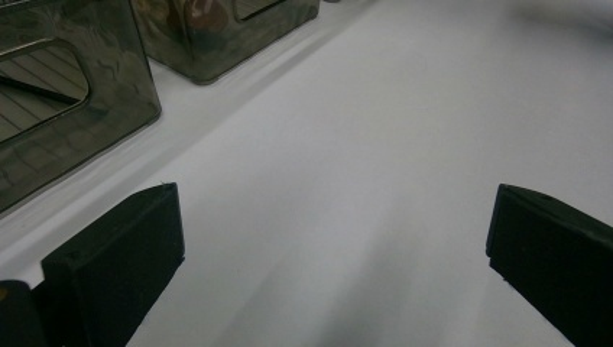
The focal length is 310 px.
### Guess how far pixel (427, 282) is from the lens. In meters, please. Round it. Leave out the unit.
0.14

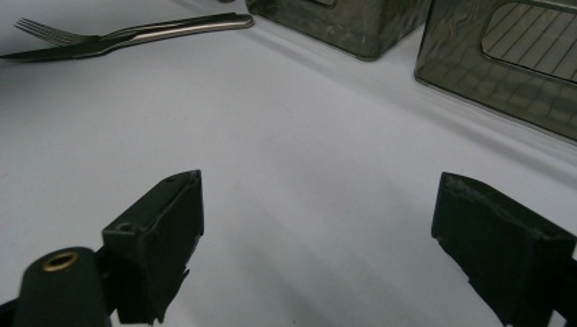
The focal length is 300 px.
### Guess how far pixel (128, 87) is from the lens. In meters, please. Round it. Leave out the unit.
0.23

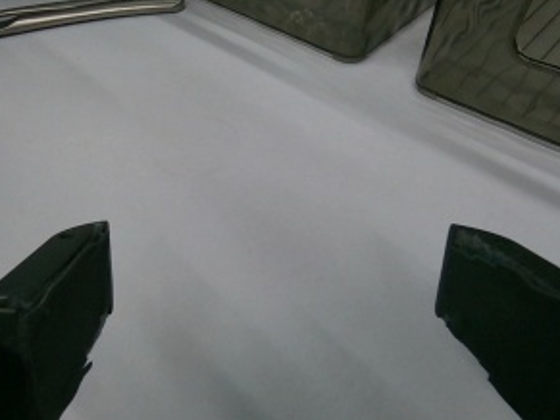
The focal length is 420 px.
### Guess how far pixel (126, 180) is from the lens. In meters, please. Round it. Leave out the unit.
0.17

